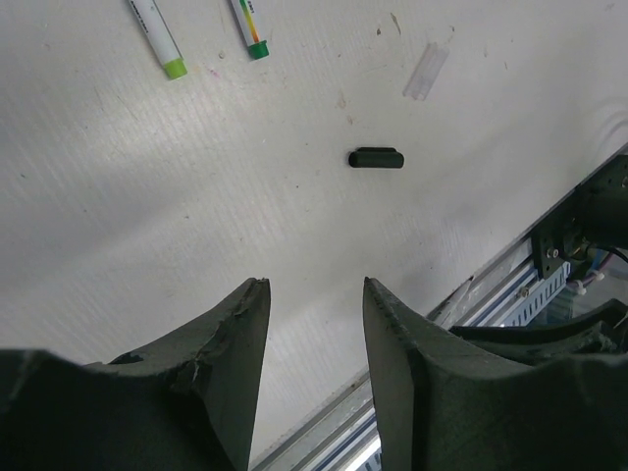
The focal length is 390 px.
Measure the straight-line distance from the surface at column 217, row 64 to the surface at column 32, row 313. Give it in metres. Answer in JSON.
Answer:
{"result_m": 0.156}
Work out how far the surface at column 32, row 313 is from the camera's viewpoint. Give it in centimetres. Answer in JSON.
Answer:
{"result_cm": 18.6}
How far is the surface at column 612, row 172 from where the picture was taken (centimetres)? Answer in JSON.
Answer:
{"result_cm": 46.5}
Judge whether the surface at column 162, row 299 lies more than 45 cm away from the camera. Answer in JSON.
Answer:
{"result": false}
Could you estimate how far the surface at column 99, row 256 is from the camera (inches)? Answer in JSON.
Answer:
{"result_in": 7.7}
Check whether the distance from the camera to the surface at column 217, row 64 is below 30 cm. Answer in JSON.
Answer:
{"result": true}
